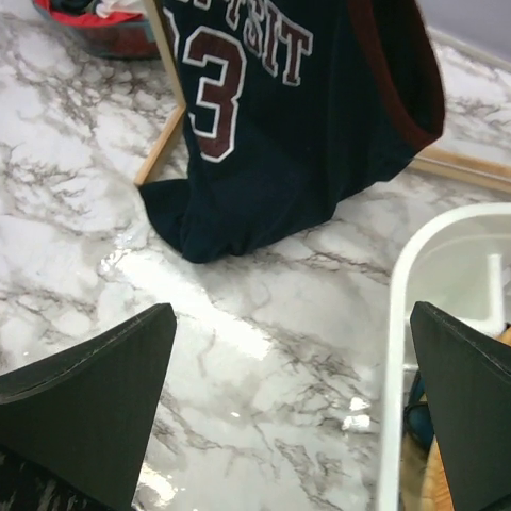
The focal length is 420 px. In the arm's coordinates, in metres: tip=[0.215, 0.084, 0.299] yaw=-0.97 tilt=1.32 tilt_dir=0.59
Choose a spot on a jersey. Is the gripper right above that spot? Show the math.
Jersey: pixel (313, 96)
Going straight down, the gripper lands at: (294, 405)
Gap right in the image ≈ 0.016 m
Gap up in the image ≈ 0.224 m
Image right, in the arm's axes = (cos(yaw), sin(yaw)) = (cos(-0.97), sin(-0.97)) = (0.565, -0.825)
Image up, in the arm's axes = (-sin(yaw), cos(yaw)) = (0.825, 0.565)
Move = gap right × image right + gap up × image up = 0.016 × (0.565, -0.825) + 0.224 × (0.825, 0.565) = (0.194, 0.113) m
Target = tip + move = (0.215, 0.084) + (0.194, 0.113) = (0.409, 0.197) m
Distance to move = √(0.194² + 0.113²) = 0.225 m
Lined up (within 0.02 m)? 0.225 ≥ 0.02, so no
